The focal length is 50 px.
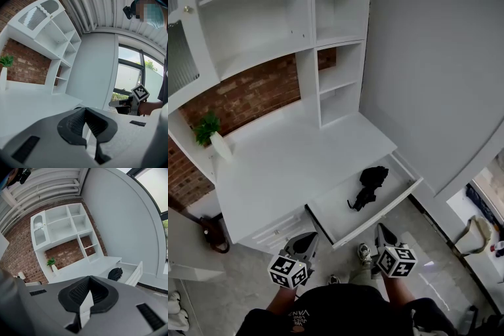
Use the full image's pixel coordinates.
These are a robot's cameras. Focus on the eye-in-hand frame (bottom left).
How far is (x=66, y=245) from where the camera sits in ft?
3.367

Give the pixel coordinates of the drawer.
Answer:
(137, 273)

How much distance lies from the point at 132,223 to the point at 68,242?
45.60 inches

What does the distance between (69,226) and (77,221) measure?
187 millimetres

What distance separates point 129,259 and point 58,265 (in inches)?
53.73

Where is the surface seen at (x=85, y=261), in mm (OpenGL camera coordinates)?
(29, -207, -1011)

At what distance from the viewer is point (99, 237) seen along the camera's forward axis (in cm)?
118.9

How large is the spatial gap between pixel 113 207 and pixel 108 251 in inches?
37.37

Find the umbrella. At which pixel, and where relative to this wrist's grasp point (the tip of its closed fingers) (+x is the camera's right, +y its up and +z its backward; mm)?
(115, 273), offset (287, -153, -278)

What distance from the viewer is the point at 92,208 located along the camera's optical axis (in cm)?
97.7

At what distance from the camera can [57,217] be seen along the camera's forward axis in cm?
92.7

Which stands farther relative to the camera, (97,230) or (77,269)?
(97,230)

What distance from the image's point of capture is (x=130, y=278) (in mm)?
225

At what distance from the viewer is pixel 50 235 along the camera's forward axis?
2.446 ft

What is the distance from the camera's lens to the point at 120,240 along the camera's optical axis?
2.336ft

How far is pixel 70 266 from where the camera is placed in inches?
37.94

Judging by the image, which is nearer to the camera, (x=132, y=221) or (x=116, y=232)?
(x=132, y=221)

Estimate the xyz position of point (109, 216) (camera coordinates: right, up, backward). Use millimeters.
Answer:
(443, 635, -686)

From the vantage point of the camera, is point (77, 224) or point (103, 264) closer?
point (103, 264)
